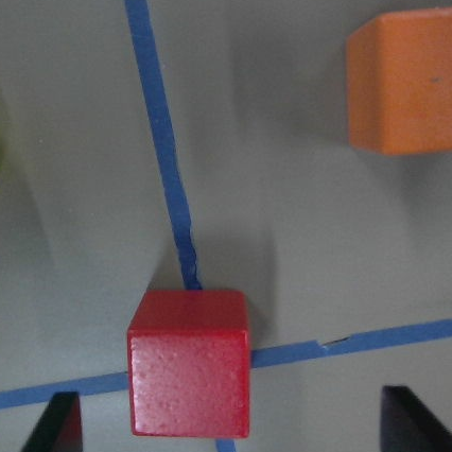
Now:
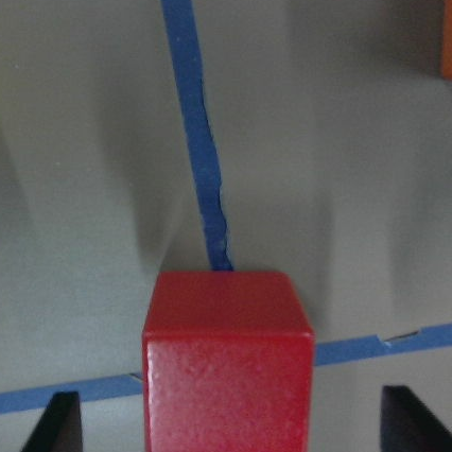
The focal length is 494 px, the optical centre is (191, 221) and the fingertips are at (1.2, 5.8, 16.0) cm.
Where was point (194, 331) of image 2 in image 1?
[164, 329]
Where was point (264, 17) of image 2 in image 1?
[217, 104]
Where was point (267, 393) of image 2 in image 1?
[217, 375]
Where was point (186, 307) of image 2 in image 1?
[161, 314]
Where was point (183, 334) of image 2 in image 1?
[155, 331]
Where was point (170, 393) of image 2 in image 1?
[148, 376]
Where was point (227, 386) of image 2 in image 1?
[188, 370]
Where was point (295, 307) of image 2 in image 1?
[241, 313]
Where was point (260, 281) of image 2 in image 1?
[220, 296]
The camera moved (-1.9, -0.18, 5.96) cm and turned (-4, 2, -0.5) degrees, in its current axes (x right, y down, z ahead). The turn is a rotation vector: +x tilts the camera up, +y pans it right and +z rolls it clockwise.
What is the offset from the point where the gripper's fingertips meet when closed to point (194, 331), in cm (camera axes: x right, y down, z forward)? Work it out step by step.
Match in image 1: (164, 329)
Lens distortion: small
Without the rotation = (164, 329) rotated by (4, -2, 0.5) degrees = (146, 293)
Parallax in x = 146 − 194 = -48 px
Pixels from centre = 146 − 191 = -45 px
Depth = (focal length × move right − pixels from centre × move ahead) ÷ parallax = (494 × (-1.9) − (-45) × 5.96) ÷ (-48) = (-938.6 − (-268.2)) ÷ (-48) = -670.4 ÷ (-48) = 14.0 cm
Right of the camera = (x − centre x) × depth ÷ focal length = (194 − 191) × 14.0 ÷ 494 = 0.1 cm
Down from the camera = (y − centre y) × depth ÷ focal length = (331 − 221) × 14.0 ÷ 494 = 3.1 cm
From the fingertips = (right, down, depth) − fingertips = (0.1, 3.1, 14.0) − (1.2, 5.8, 16.0) = (-1.1, -2.7, -2.0) cm
Would the fingertips close on that exact spot? no
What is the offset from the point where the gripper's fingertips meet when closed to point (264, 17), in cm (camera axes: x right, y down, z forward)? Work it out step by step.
Match in image 1: (217, 104)
Lens distortion: small
Without the rotation = (217, 104) rotated by (4, -2, 0.5) degrees = (201, 67)
Parallax in x = 201 − 264 = -63 px
Pixels from centre = 201 − 191 = 10 px
Depth = (focal length × move right − pixels from centre × move ahead) ÷ parallax = (494 × (-1.9) − 10 × 5.96) ÷ (-63) = (-938.6 − 59.6) ÷ (-63) = -998.2 ÷ (-63) = 15.8 cm
Right of the camera = (x − centre x) × depth ÷ focal length = (264 − 191) × 15.8 ÷ 494 = 2.3 cm
Down from the camera = (y − centre y) × depth ÷ focal length = (17 − 221) × 15.8 ÷ 494 = -6.5 cm
From the fingertips = (right, down, depth) − fingertips = (2.3, -6.5, 15.8) − (1.2, 5.8, 16.0) = (1.1, -12.3, -0.2) cm
Would the fingertips close on that exact spot? no
